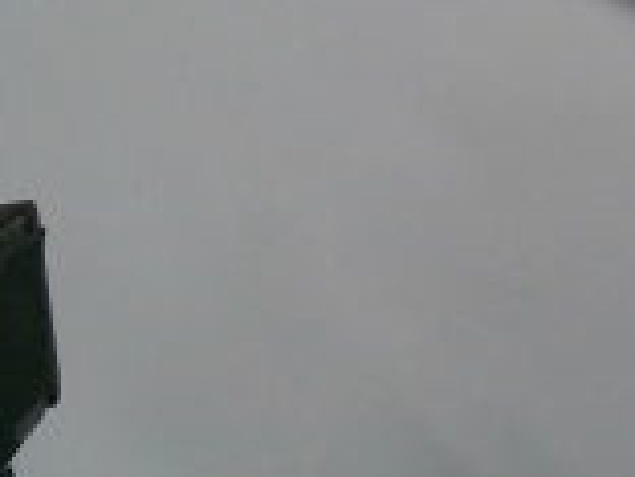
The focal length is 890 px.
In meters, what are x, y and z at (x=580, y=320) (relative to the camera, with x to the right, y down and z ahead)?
(0.055, 0.017, 0.181)

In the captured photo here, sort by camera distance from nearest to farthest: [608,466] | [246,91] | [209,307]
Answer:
[608,466] < [209,307] < [246,91]

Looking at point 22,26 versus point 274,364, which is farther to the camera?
point 22,26

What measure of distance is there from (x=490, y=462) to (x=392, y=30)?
0.391ft

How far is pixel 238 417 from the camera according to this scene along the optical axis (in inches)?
6.97

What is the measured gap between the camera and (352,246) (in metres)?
0.20

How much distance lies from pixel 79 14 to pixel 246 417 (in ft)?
0.43

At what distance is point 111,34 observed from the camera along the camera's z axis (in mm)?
241

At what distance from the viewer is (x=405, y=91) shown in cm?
22.1

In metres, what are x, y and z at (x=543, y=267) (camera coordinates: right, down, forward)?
(0.049, 0.006, 0.189)

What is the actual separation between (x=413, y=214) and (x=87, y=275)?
2.85 inches

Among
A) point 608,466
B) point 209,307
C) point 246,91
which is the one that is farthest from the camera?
point 246,91

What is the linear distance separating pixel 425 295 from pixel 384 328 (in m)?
0.01

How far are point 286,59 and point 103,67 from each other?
0.05 meters

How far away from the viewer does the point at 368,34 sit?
9.22 inches

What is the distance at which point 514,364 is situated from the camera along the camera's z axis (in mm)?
177

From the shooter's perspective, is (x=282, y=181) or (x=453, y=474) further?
(x=282, y=181)

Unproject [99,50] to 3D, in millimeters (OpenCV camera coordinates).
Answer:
(-57, -50, 238)

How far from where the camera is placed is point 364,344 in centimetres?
18.3

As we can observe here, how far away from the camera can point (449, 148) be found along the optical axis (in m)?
0.21

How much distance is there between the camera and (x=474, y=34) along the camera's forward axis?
0.23 metres

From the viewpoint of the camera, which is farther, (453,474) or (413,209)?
(413,209)

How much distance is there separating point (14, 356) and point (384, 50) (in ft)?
0.54
